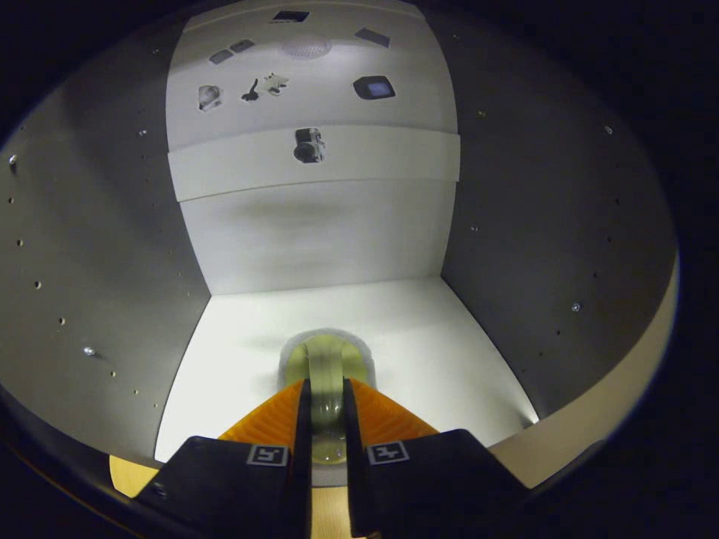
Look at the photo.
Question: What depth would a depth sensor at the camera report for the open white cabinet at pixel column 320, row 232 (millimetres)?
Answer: The distance between the lens and the open white cabinet at pixel column 320, row 232 is 287 mm.

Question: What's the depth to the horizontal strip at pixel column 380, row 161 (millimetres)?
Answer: From the viewpoint of this photo, the horizontal strip at pixel column 380, row 161 is 252 mm away.

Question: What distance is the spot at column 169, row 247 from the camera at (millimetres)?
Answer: The spot at column 169, row 247 is at a depth of 206 mm.

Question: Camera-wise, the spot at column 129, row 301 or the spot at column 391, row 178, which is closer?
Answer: Of the two, the spot at column 129, row 301 and the spot at column 391, row 178, the one nearest the camera is the spot at column 129, row 301.

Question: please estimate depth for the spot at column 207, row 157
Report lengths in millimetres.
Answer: In camera coordinates, the spot at column 207, row 157 has a depth of 205 mm.

